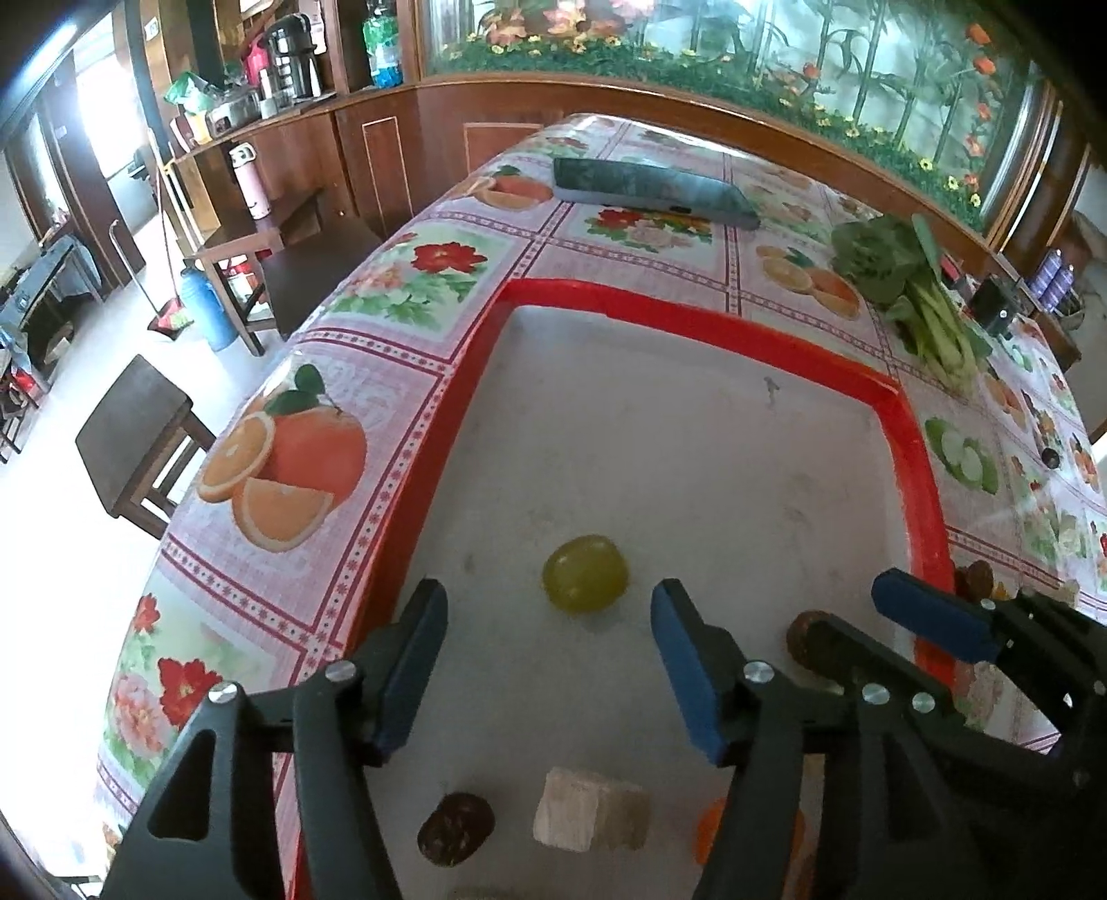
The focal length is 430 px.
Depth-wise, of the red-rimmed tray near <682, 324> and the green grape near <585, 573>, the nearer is the green grape.
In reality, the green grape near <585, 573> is 1.0 in wide.
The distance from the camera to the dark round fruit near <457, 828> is 3.3 in.
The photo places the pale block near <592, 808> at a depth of 3.2 in.
